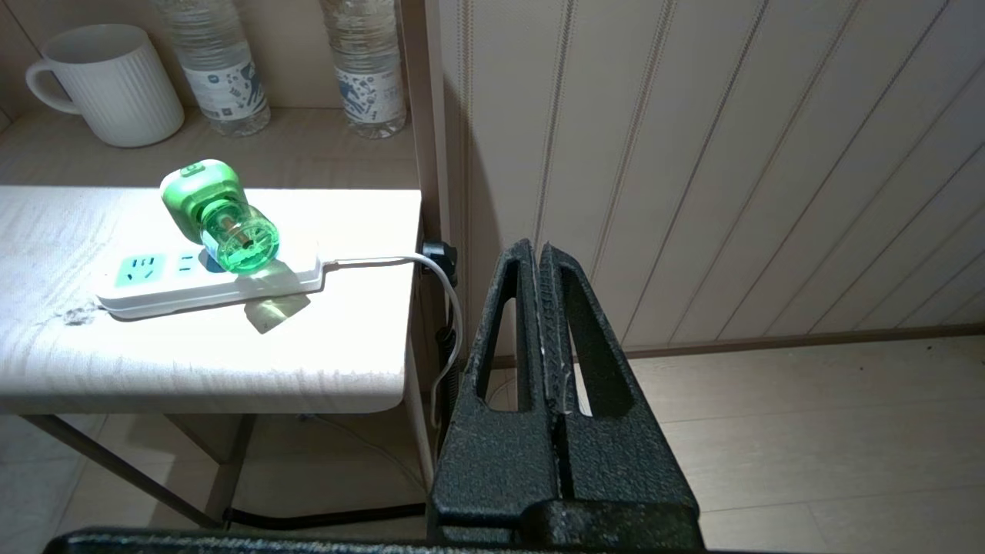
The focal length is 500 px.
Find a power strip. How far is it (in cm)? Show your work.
Position in the image: (151, 283)
Opposite edges: (94, 287), (322, 268)
Size in the image = sqrt((322 - 94)^2 + (287 - 268)^2) = 229 px
Actual size: about 17.8 cm
Distance = focal length * actual size / size in the image = 500 * 17.8 / 229 = 38.9 cm
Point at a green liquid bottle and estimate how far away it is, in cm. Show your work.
Position in the image: (217, 218)
Opposite edges: (183, 168), (258, 269)
Size in the image = sqrt((258 - 183)^2 + (269 - 168)^2) = 126 px
Actual size: about 8.8 cm
Distance = focal length * actual size / size in the image = 500 * 8.8 / 126 = 34.9 cm
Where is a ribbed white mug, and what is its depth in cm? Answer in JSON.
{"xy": [114, 47], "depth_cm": 53.8}
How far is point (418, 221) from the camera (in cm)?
48.3
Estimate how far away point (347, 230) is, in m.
0.474
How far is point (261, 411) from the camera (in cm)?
42.3
